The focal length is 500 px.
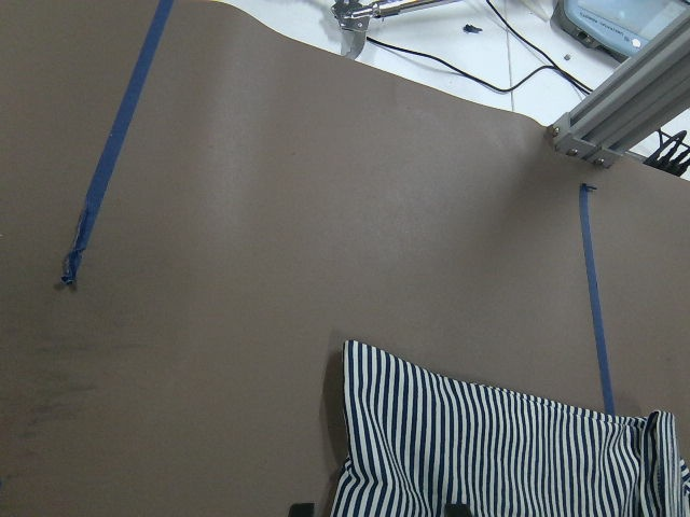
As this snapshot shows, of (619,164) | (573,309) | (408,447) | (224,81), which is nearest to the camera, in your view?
(408,447)

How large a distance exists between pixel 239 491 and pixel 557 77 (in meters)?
0.697

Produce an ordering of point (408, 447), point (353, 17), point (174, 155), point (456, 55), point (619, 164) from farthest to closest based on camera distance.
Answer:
point (456, 55)
point (353, 17)
point (619, 164)
point (174, 155)
point (408, 447)

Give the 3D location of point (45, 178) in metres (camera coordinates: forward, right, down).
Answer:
(0.316, -0.190, -0.053)

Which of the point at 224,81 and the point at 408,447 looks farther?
the point at 224,81

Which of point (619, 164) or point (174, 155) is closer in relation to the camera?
point (174, 155)

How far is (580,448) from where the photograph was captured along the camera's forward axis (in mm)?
370

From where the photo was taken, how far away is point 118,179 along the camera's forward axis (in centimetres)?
33.2

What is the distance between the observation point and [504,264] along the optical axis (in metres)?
0.416

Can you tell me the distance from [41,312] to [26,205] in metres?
0.070

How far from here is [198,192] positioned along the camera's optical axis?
348 mm

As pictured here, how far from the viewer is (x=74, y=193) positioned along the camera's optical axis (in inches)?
12.57

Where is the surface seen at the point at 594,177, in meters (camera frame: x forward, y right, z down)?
(0.496, 0.246, -0.083)

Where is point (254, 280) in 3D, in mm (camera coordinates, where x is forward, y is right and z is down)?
(337, -61, 13)

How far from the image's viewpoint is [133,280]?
12.22 inches

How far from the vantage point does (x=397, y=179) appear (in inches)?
16.23

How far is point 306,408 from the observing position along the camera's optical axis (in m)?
0.316

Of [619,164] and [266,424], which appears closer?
[266,424]

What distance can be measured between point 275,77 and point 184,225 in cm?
15.6

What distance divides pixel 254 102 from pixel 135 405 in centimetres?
23.8

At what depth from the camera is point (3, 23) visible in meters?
0.347

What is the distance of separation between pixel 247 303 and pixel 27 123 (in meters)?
0.185
